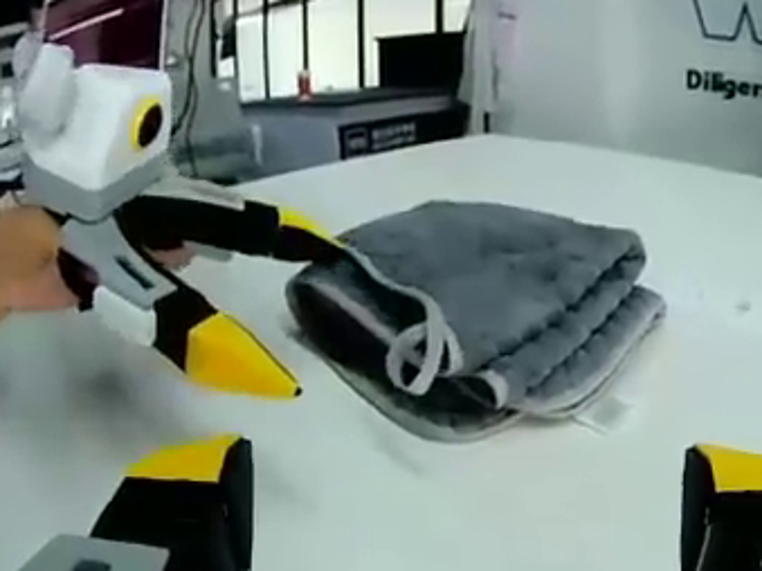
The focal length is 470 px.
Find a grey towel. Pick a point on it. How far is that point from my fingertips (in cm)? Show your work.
Where the fingertips would meet: pixel (493, 420), depth ~ 12.8 cm
Grey towel: pixel (470, 318), depth ~ 24.5 cm
Ahead = object depth - fingertip depth = 24.5 - 12.8 = 11.7 cm
Right of the fingertips ~ -0.3 cm
Down from the fingertips ~ -0.8 cm
Straight-line distance = sqrt(ahead**2 + right**2 + down**2) = sqrt(11.7**2 + (-0.3)**2 + (-0.8)**2) = 11.7 cm
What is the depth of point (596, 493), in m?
0.18
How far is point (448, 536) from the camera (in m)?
0.17
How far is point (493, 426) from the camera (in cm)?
22.8
